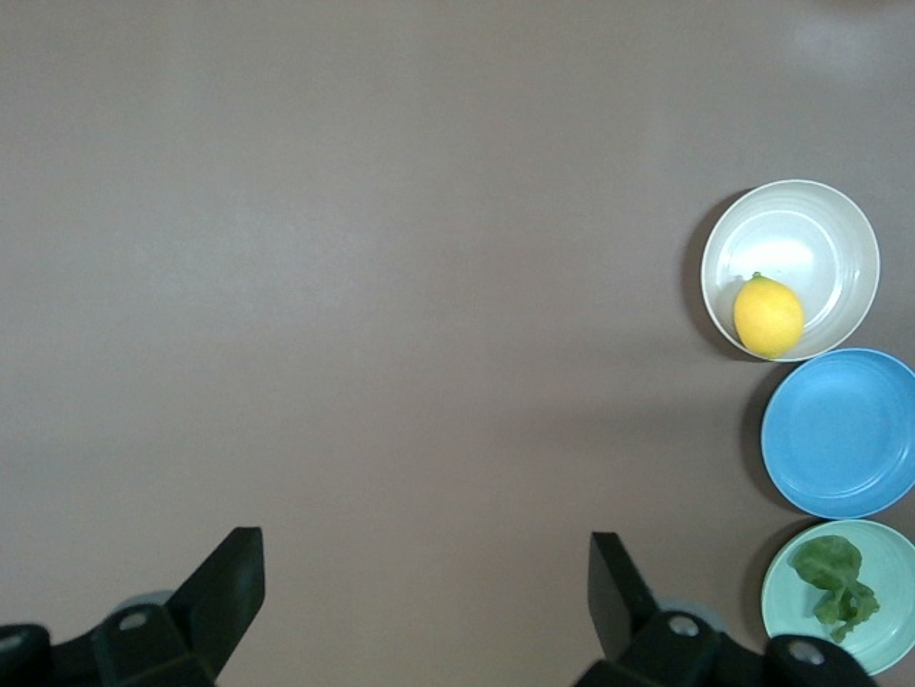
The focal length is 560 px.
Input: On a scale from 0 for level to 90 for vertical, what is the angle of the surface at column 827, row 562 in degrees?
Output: 11 degrees.
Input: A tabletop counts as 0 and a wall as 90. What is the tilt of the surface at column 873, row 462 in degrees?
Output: 1 degree.
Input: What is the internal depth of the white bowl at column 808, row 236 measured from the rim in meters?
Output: 0.016 m.
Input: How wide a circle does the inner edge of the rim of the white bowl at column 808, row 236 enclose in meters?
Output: 0.183 m.
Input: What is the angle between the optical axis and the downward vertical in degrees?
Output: 5 degrees.
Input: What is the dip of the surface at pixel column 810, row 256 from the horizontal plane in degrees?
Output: 2 degrees.
